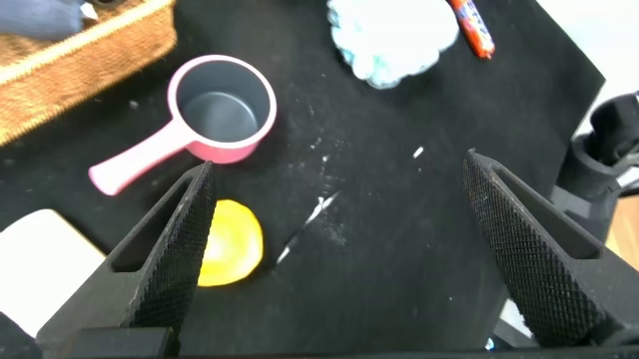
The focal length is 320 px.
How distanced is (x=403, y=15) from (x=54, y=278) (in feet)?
1.245

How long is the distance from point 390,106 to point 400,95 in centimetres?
2.6

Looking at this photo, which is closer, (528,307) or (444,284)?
(528,307)

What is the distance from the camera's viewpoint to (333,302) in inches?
12.23

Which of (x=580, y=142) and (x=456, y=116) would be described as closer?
(x=456, y=116)

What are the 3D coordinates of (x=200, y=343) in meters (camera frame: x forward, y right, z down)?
(0.260, -0.092, 0.135)

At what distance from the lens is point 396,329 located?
326mm

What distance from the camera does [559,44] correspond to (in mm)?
615

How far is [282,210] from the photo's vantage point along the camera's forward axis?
320 millimetres

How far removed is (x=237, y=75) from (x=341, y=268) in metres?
0.215

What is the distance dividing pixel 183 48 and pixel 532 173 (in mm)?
500

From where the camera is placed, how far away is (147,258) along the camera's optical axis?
79 millimetres

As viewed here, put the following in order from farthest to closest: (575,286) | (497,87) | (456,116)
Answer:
(497,87)
(456,116)
(575,286)

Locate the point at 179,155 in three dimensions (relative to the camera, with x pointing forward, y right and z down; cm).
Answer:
(30.1, -12.5, -2.1)

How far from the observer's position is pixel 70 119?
10.86 inches

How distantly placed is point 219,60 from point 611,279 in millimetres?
292

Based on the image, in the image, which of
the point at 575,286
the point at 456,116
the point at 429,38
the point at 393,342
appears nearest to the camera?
the point at 575,286

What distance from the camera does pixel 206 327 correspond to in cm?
26.6

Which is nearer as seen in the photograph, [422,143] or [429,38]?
[429,38]

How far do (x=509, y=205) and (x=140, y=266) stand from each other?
10.0 cm

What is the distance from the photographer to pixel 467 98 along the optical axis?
0.472 meters

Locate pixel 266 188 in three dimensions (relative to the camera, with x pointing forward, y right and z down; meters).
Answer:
(0.321, -0.047, 0.011)

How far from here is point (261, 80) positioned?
0.962 ft
